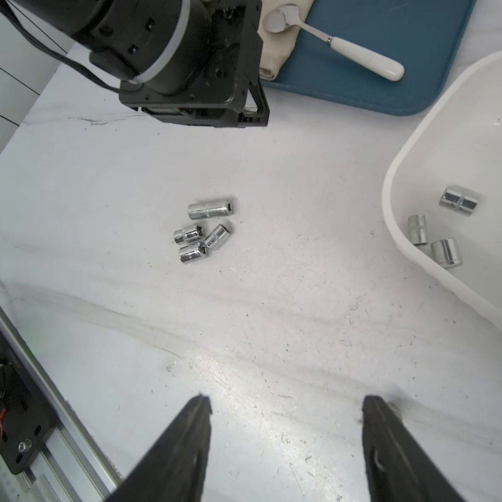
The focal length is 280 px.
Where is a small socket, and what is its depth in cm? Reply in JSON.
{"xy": [192, 232], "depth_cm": 30.5}
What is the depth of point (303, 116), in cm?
31.0
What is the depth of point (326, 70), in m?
0.31
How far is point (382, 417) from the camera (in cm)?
8.2
